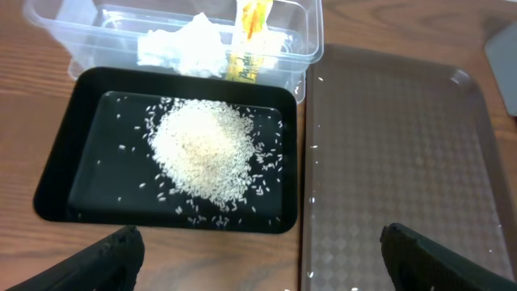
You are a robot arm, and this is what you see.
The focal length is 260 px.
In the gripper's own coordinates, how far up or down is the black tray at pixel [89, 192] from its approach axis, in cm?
11.1 cm down
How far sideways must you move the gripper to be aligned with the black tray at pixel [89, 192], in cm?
20.0 cm left
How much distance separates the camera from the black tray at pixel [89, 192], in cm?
30.5 cm
